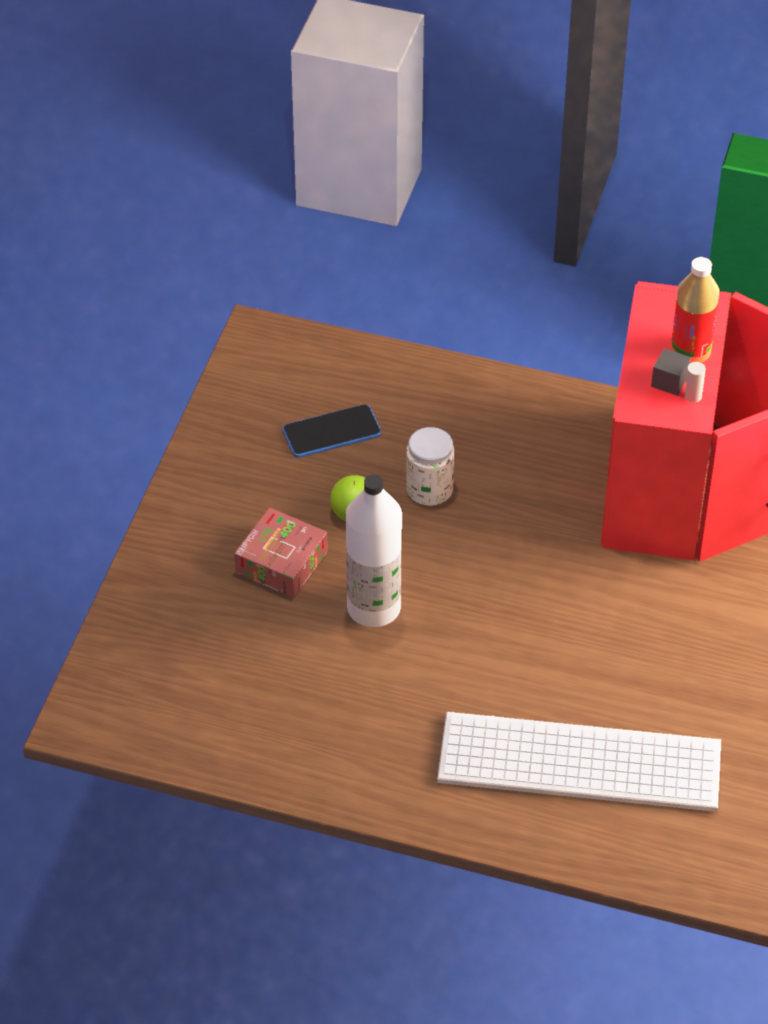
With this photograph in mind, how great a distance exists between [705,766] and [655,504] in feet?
1.51

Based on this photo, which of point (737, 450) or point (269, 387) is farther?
point (269, 387)

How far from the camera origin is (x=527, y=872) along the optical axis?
3950 mm

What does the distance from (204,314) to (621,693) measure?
6.921ft

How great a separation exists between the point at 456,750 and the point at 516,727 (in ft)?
0.34

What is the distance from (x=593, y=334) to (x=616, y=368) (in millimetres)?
117

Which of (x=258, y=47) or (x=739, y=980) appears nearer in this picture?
(x=739, y=980)

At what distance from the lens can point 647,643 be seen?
4234 mm

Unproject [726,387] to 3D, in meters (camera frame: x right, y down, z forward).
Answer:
(0.587, -0.213, 4.463)

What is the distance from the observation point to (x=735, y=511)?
428.4 cm

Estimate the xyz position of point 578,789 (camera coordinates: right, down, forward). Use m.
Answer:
(0.301, 0.430, 4.031)

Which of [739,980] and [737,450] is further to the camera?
[739,980]

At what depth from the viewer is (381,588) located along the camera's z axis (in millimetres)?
4182

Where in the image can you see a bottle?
[695, 313]

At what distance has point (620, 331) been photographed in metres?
5.94

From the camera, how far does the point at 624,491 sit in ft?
13.94

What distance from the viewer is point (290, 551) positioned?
4294 mm

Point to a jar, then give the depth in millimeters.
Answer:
(430, 466), 4347 millimeters

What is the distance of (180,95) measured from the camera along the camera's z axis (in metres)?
6.47
